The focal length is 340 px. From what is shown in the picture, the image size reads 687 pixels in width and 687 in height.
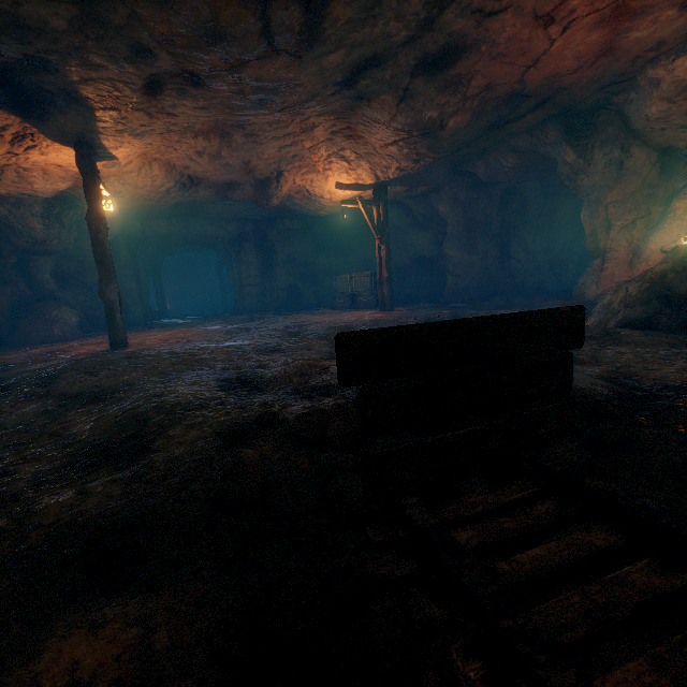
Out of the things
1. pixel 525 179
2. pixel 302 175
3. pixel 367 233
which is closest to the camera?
pixel 302 175

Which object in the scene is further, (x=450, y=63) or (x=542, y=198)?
(x=542, y=198)

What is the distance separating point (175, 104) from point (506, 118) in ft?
26.3

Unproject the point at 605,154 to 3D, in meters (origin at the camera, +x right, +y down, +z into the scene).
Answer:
(7.06, -5.09, 9.23)

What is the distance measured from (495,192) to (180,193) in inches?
491

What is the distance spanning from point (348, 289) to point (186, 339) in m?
9.26

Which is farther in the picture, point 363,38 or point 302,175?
point 302,175

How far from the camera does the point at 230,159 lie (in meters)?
10.7

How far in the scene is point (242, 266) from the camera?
19.4 m

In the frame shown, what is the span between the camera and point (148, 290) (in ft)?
67.1

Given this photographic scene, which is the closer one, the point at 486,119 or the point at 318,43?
the point at 318,43

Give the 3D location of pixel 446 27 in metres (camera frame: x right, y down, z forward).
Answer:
(1.63, -5.03, 5.46)

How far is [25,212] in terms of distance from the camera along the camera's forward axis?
37.2 feet

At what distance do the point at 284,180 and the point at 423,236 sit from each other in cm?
829

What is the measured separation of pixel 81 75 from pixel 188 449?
6.96 meters

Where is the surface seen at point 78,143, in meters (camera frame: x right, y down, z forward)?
(-5.96, -4.51, 7.73)

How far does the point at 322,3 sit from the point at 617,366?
5861 millimetres

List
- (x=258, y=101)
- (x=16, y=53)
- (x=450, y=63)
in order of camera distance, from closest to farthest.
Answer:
1. (x=16, y=53)
2. (x=450, y=63)
3. (x=258, y=101)

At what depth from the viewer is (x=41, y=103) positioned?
21.9 feet

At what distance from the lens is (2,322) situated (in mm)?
11250

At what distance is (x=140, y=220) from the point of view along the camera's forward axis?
55.7ft

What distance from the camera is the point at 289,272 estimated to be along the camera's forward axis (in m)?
20.3

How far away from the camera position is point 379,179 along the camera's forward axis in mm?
11969
